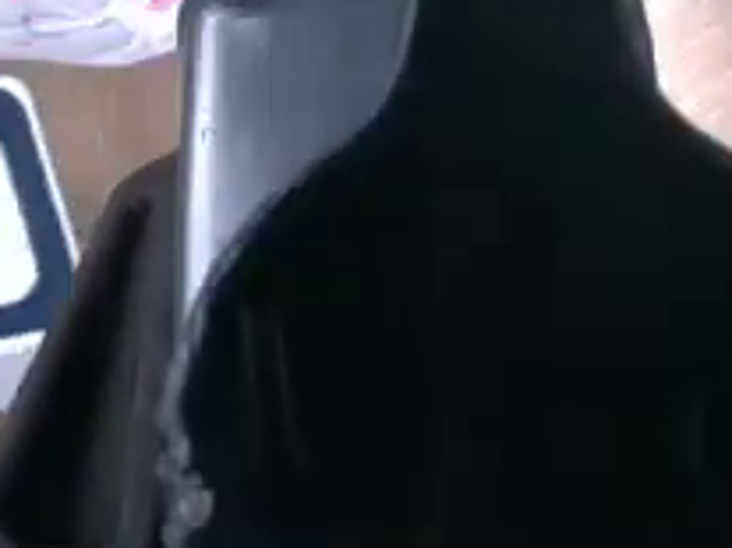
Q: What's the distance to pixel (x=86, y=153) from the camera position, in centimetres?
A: 45.8 cm, roughly.
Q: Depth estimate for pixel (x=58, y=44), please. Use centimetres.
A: 42.4 cm or so.
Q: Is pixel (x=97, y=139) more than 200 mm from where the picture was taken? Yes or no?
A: Yes.
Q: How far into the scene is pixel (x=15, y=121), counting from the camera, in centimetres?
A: Somewhere near 36.3 cm.
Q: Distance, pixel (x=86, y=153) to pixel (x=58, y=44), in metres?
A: It's about 0.051 m.
